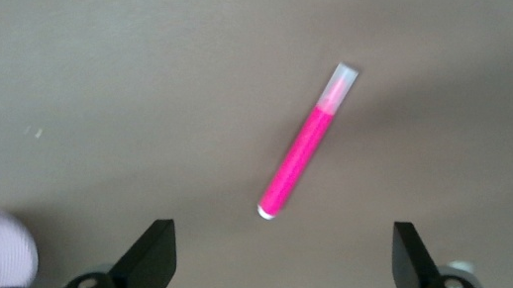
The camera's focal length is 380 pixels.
1. What left-right and up-down translation of the end effector aligns it with the magenta pen, leaving depth alone? Tell me briefly.
Just 0.6 in right and 0.8 in up.
2. How much further along its pointing direction must the tool tip go to reach the level of the magenta pen? Tell me briefly.
About 5.0 in.
